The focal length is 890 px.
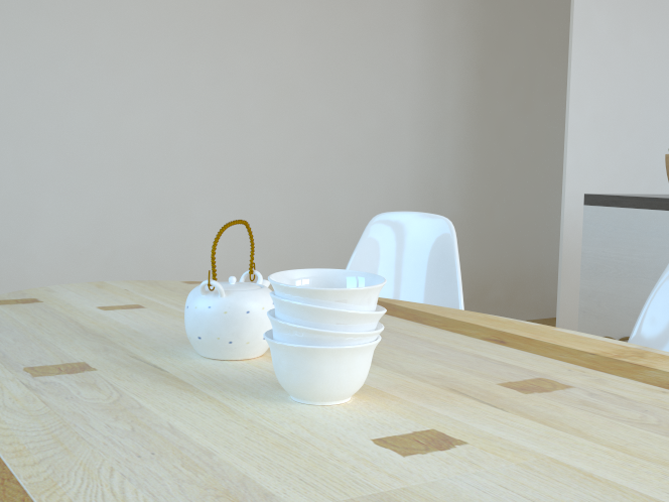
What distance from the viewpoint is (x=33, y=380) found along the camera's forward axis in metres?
1.21

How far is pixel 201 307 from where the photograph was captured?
1.34 meters

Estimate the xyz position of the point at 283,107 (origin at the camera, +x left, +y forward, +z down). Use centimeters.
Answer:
(28, 498, -80)

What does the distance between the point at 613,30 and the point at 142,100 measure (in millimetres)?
2378

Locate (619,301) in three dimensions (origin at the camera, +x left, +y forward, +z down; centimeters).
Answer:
(-96, 301, 17)

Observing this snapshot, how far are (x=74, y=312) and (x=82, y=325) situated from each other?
0.13 m

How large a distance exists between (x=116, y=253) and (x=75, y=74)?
0.91m

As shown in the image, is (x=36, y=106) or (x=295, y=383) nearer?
(x=295, y=383)

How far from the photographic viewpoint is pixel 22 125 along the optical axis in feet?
13.9

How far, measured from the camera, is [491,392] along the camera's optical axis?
1.21 m

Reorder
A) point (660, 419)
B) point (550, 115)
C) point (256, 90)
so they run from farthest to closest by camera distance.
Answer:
1. point (550, 115)
2. point (256, 90)
3. point (660, 419)

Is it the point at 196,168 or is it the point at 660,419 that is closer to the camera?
the point at 660,419

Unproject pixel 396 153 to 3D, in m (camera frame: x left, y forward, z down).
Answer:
(-0.38, 5.42, -0.59)

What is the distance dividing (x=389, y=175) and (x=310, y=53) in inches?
35.1

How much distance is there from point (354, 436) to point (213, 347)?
0.41m

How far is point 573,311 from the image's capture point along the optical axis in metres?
4.42

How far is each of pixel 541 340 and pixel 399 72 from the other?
398cm

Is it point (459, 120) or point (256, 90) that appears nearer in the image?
point (256, 90)

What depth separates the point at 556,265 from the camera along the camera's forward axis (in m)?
6.25

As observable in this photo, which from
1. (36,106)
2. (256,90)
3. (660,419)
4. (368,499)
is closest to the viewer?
(368,499)

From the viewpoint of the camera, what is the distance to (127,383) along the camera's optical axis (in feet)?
3.95

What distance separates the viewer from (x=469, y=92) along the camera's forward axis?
5.68 metres

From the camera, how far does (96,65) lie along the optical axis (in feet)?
14.4
